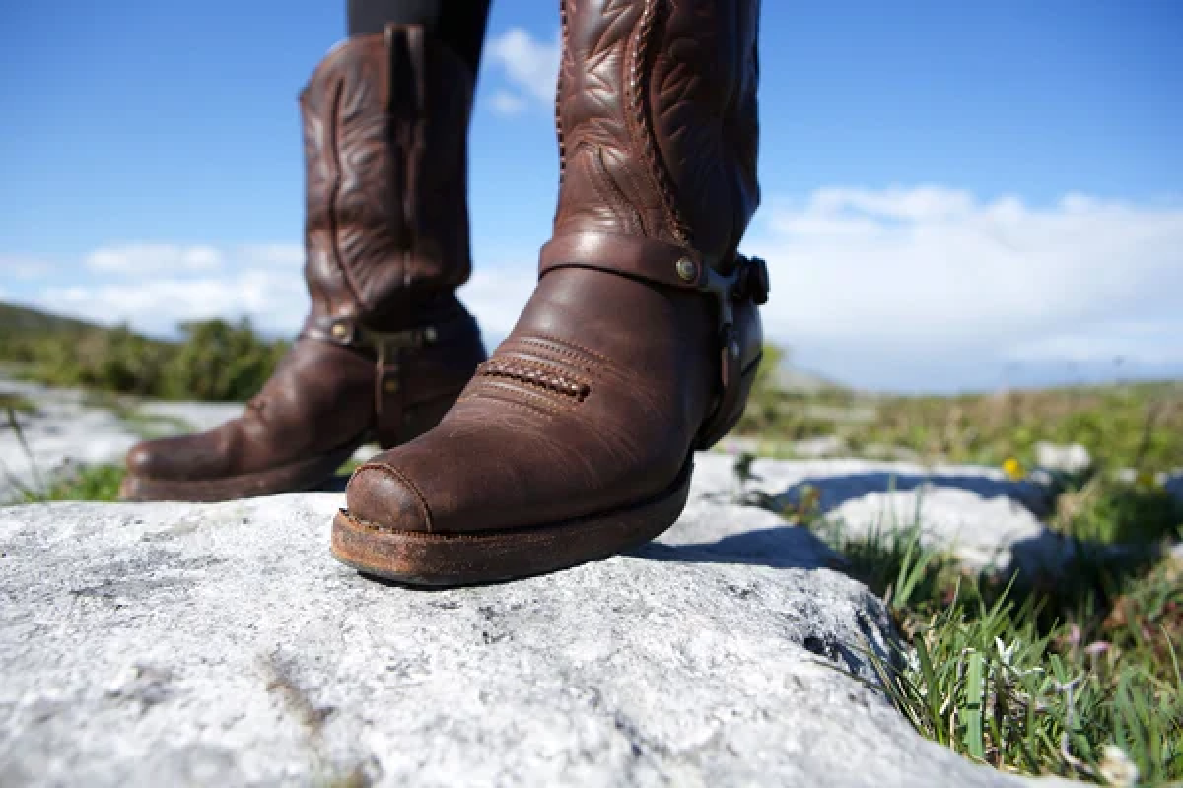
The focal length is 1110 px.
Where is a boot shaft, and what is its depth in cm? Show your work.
Pixel: (387, 176)
Edges: (379, 326), (395, 26)
Size in the image = sqrt((395 - 379)**2 + (326 - 26)**2) = 300 px
Physical size ~ 22.3 cm
Depth = focal length * physical size / size in the image = 1110 * 22.3 / 300 = 82.5 cm
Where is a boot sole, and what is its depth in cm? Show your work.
Pixel: (505, 542)
Edges: (336, 558), (679, 515)
Size in the image = sqrt((679 - 336)**2 + (558 - 515)**2) = 346 px
Physical size ~ 16.5 cm
Depth = focal length * physical size / size in the image = 1110 * 16.5 / 346 = 52.9 cm
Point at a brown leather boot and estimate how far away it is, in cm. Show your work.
Pixel: (357, 282)
Edges: (275, 491), (444, 50)
Size in the image = sqrt((444 - 275)**2 + (491 - 50)**2) = 472 px
Physical size ~ 35.0 cm
Depth = focal length * physical size / size in the image = 1110 * 35.0 / 472 = 82.3 cm
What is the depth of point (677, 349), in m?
0.60
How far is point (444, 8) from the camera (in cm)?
83.5
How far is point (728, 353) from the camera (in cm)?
63.0
